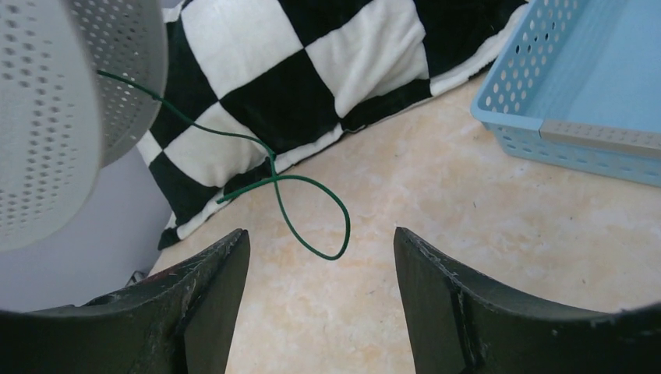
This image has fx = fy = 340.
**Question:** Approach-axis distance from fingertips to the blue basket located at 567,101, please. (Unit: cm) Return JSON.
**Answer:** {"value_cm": 19.8}

